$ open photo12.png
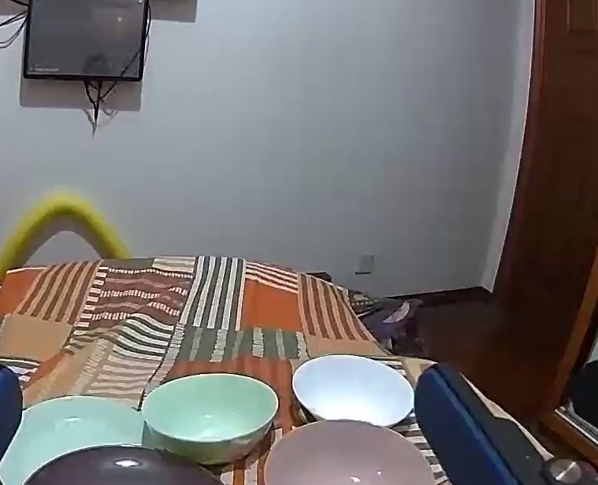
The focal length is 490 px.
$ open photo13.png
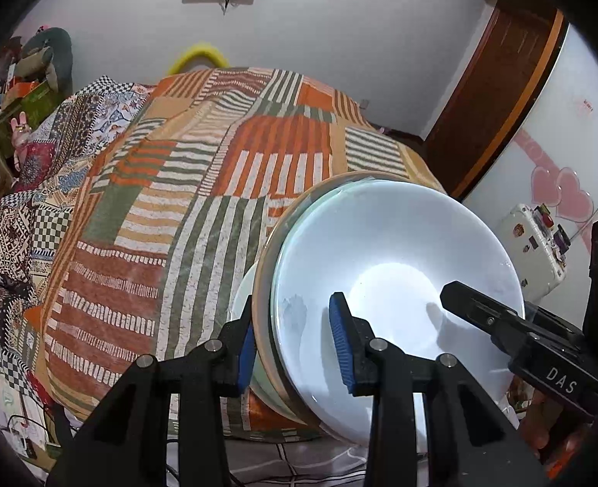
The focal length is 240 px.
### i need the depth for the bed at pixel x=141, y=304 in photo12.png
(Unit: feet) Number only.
2.8

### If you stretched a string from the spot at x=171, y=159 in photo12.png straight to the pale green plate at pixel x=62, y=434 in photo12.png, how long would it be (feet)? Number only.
4.2

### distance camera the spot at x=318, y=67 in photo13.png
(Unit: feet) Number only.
4.2

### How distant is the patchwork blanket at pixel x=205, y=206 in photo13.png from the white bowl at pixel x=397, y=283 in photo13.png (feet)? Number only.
0.8

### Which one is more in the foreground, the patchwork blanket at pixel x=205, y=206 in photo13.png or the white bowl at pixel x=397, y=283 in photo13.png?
white bowl

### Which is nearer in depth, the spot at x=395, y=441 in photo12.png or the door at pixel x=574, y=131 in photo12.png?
spot at x=395, y=441 in photo12.png

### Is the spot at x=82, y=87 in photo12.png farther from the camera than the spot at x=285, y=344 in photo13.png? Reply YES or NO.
YES

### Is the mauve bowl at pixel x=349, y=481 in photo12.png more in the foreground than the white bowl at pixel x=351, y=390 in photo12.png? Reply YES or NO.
YES

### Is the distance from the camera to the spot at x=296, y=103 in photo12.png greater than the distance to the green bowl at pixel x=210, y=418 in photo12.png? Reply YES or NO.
YES

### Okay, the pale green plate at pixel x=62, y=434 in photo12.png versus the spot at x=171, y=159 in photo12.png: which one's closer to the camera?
pale green plate at pixel x=62, y=434 in photo12.png

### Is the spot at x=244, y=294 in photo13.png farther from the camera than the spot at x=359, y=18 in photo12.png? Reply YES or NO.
NO

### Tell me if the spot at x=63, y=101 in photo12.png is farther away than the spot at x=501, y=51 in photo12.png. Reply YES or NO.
NO

